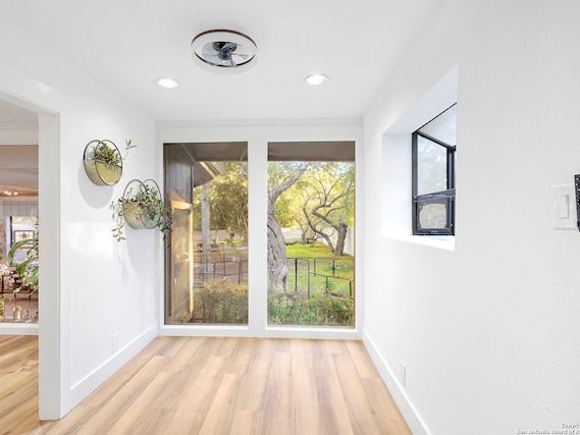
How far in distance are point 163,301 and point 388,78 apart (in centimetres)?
304

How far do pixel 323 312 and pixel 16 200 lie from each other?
3.69 m

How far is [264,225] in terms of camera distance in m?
3.41

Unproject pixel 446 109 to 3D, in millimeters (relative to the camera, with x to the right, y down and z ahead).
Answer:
(946, -654, 2015)

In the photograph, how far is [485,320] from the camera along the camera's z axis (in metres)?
1.23

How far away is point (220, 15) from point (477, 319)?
5.92 ft

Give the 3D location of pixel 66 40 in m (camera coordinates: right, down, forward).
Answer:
(-1.29, -1.02, 1.84)

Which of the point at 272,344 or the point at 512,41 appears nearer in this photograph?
the point at 512,41

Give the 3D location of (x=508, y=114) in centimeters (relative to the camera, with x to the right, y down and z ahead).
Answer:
(72, -34, 111)

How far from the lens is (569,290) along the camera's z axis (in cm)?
87

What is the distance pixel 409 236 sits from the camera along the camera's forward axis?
95.9 inches

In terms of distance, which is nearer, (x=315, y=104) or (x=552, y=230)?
(x=552, y=230)

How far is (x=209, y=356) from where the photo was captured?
2963 millimetres

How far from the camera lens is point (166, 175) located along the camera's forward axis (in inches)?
138

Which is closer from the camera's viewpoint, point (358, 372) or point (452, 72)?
point (452, 72)

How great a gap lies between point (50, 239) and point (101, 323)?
0.83 metres

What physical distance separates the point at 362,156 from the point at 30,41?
8.98 ft

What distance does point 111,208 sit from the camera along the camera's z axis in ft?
8.37

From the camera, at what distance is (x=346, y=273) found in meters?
3.45

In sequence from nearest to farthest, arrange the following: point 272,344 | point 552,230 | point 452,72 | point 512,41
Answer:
point 552,230
point 512,41
point 452,72
point 272,344

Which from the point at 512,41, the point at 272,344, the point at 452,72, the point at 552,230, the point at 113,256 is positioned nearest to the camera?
the point at 552,230

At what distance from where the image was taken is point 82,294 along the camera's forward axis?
219cm

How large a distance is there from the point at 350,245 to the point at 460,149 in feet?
6.82
